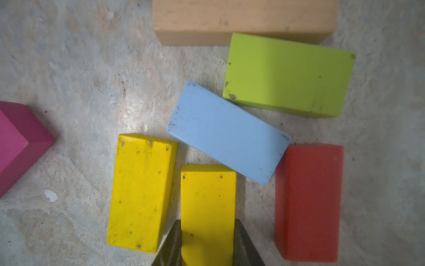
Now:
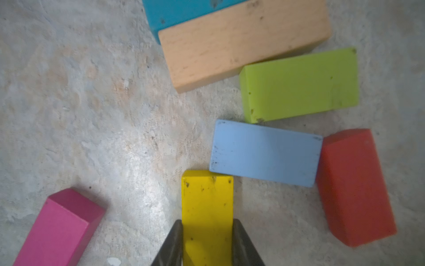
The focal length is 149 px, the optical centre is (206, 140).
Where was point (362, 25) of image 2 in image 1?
[374, 40]
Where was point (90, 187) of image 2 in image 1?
[46, 112]
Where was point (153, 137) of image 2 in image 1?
[123, 81]
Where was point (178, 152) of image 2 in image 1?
[144, 106]
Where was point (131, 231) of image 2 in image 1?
[76, 171]
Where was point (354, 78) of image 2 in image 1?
[344, 86]
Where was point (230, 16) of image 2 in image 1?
out of view
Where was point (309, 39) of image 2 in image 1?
[309, 26]
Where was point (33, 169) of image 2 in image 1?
out of view
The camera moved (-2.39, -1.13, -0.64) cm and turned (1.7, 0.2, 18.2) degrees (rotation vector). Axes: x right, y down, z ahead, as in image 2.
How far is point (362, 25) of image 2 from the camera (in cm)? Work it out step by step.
Match in image 1: (374, 40)
Lens distortion: small, but non-square pixels can throw off triangulation
Estimated depth: about 9.7 cm
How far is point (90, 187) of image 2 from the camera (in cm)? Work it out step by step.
Match in image 1: (46, 112)
Lens distortion: small
With the camera's turn undone = (46, 112) rotated by (-1.7, -0.2, -18.2) degrees = (45, 168)
Disparity in x = 45 - 90 = -45 px
Pixels from centre = 45 - 206 = -161 px
Depth = (focal length * move right - pixels from centre * move ahead) / disparity = (149 * (-2.39) - (-161) * (-0.64)) / (-45) = (-356.11 - 103.04) / (-45) = -459.15 / (-45) = 10.2 cm
